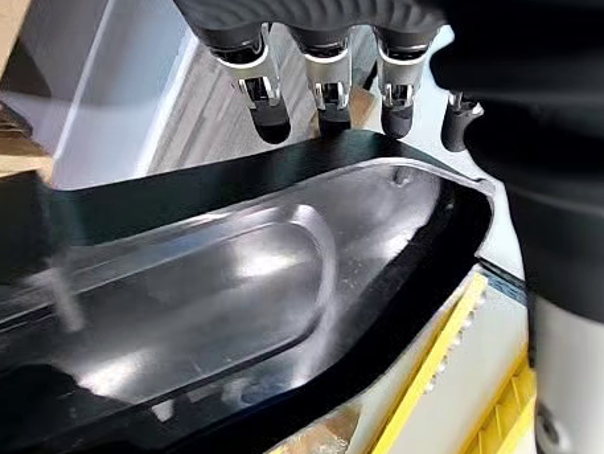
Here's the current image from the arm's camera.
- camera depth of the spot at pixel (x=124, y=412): 179 mm
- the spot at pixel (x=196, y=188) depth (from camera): 125 mm
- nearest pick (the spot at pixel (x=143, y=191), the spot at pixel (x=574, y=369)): the spot at pixel (x=574, y=369)
